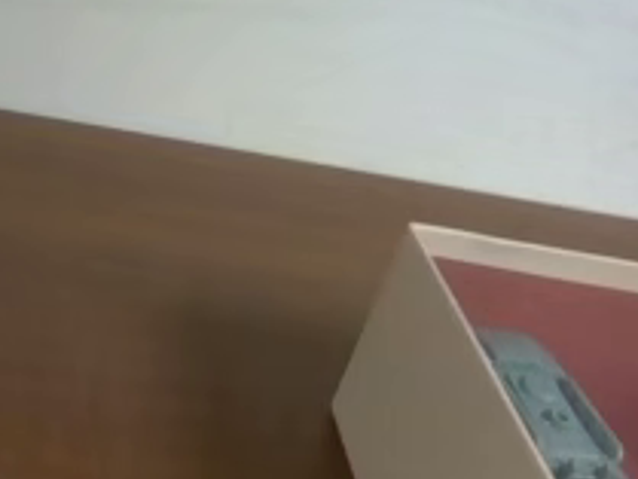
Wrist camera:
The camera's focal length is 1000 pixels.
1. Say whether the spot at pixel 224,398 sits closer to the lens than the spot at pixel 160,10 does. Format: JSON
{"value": true}
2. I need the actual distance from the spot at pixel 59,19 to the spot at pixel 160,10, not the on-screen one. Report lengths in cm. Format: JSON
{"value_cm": 6.1}
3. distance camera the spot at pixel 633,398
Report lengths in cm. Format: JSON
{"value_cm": 45.3}
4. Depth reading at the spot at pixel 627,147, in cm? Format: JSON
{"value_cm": 72.1}
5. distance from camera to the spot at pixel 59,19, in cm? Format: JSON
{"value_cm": 58.2}
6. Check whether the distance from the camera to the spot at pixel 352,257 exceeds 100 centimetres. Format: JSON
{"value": false}
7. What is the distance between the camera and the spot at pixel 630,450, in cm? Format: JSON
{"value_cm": 47.0}
